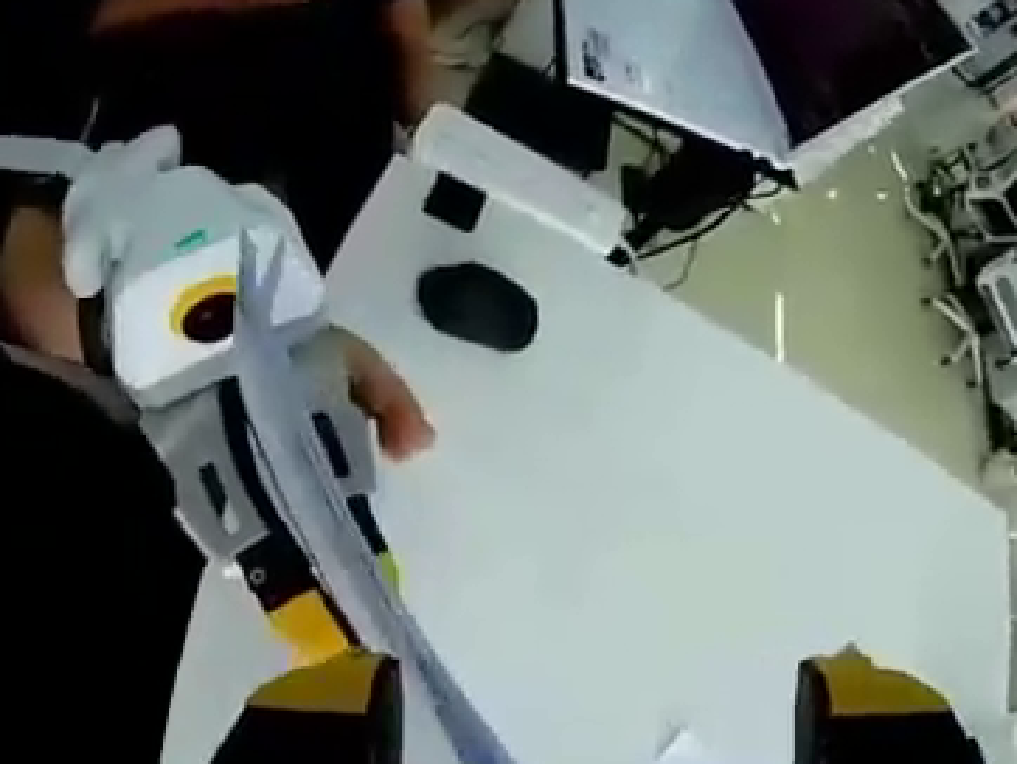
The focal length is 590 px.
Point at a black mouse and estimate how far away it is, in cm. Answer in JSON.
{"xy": [473, 304], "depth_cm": 45.8}
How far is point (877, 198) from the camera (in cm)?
313.9
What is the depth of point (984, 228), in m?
2.82
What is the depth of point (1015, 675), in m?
2.32
